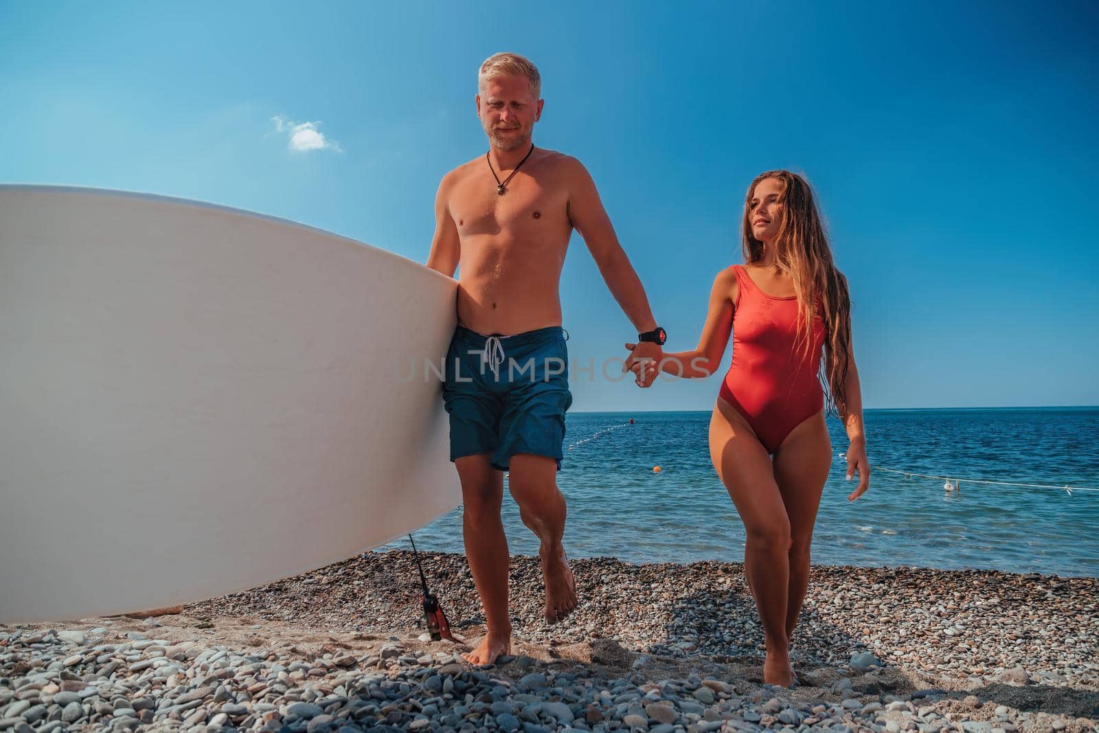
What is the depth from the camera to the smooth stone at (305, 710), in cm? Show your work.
Edges: (287, 707), (322, 713)
Real span parallel to the image plane: about 11.2 cm
Apparent span = sqrt((322 - 287)^2 + (713 - 707)^2) = 36 px
Focal length: about 640 px
Distance = focal length * real span / apparent span = 640 * 11.2 / 36 = 199.1 cm
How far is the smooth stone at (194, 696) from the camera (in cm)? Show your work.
Edges: (176, 698), (213, 692)
Real span parallel to the image plane: about 12.6 cm
Apparent span = sqrt((213 - 176)^2 + (698 - 692)^2) = 37 px
Distance = focal length * real span / apparent span = 640 * 12.6 / 37 = 217.9 cm
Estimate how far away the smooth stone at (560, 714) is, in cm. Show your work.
Edges: (542, 703), (573, 718)
Real span parallel to the image plane: about 10.9 cm
Apparent span = sqrt((573 - 542)^2 + (718 - 703)^2) = 34 px
Distance = focal length * real span / apparent span = 640 * 10.9 / 34 = 205.2 cm
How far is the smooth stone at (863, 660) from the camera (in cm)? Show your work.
Edges: (849, 665), (880, 661)
Real span parallel to the image plane: about 17.6 cm
Apparent span = sqrt((880 - 849)^2 + (665 - 661)^2) = 31 px
Distance = focal length * real span / apparent span = 640 * 17.6 / 31 = 363.4 cm
